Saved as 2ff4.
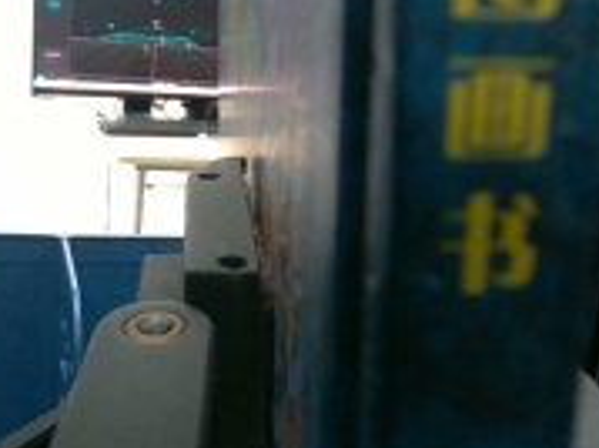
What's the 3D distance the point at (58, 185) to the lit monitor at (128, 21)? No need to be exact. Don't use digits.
Forty-three centimetres.
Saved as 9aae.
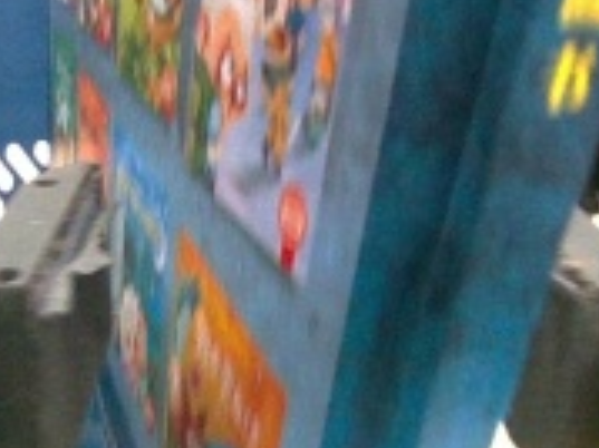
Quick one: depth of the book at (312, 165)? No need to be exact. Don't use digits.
Six centimetres.
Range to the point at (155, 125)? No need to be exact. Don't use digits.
Ten centimetres.
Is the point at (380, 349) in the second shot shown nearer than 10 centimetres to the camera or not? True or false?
True.
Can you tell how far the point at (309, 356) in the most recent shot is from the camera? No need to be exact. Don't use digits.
Six centimetres.
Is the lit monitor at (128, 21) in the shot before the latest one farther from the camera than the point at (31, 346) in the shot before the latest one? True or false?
True.
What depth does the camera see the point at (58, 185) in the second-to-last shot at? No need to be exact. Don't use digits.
One hundred sixty-eight centimetres.
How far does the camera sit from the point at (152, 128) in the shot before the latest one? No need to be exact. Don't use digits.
One hundred seventy-five centimetres.
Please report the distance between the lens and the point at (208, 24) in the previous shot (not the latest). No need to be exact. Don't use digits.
One hundred eighty-five centimetres.
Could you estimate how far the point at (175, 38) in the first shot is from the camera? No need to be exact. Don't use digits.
One hundred eighty centimetres.
